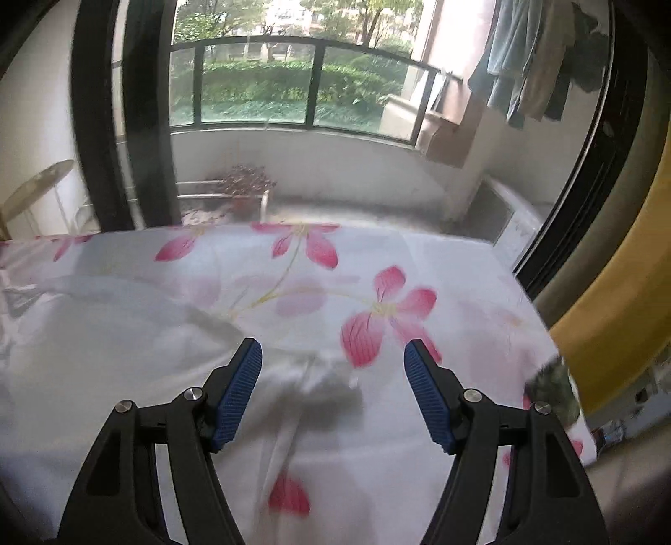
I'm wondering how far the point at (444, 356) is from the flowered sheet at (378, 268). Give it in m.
around 0.105 m
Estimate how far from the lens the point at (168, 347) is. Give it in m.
around 0.159 m
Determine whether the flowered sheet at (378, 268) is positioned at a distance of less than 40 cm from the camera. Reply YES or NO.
YES
